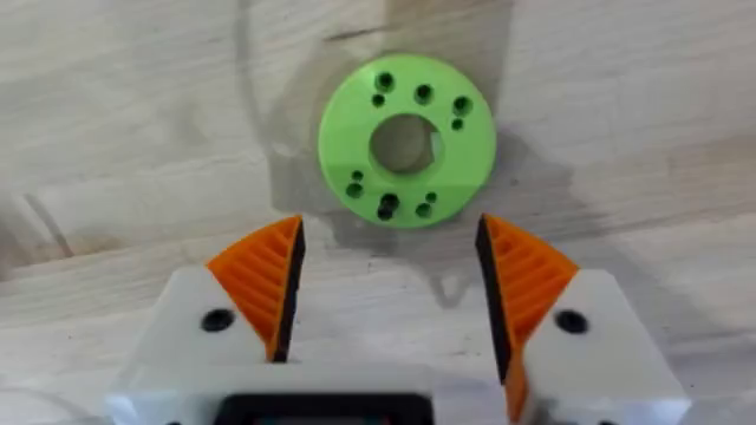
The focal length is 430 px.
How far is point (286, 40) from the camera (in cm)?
21.5
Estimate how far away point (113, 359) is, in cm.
31.2
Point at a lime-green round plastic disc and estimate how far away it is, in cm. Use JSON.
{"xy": [403, 84], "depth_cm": 20.1}
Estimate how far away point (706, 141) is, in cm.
22.7
